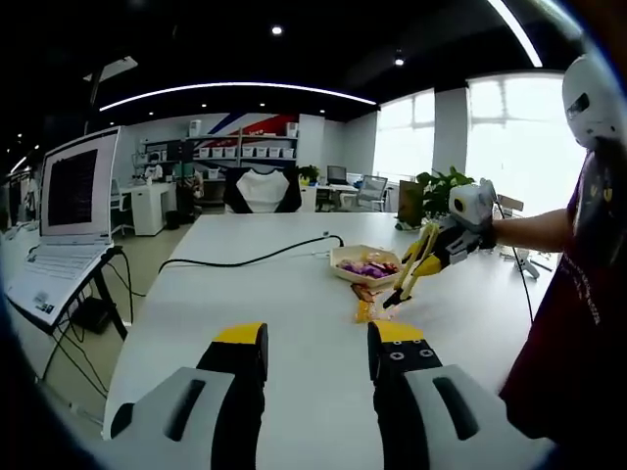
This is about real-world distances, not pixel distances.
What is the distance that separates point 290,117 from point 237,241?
5.046 metres

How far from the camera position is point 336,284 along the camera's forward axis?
471 millimetres

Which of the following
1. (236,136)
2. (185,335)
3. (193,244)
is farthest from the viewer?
(236,136)

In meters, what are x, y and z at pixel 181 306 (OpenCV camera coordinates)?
(-0.268, 0.145, 0.316)

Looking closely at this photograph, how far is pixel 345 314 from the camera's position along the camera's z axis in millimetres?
365

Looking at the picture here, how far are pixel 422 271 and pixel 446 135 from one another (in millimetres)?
2950

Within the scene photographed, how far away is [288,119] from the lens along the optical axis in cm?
469.7

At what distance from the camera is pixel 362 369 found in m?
0.240

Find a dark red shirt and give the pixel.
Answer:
(578, 323)

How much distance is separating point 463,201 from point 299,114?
542.0 centimetres

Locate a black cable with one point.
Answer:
[237,264]

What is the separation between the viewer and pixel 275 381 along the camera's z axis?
0.698ft

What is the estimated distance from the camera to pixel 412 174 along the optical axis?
3.127m

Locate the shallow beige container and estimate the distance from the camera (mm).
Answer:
[343,257], 601 mm

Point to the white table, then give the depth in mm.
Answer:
(284, 294), 415 mm

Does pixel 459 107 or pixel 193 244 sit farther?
pixel 459 107

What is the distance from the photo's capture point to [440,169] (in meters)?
2.498

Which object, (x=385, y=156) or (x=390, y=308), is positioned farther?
(x=385, y=156)

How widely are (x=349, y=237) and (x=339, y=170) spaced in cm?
278.4

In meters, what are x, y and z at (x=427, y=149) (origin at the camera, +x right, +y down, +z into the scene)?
(1.710, -1.317, 2.740)

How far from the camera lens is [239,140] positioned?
4.244m

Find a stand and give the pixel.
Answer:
[106, 297]
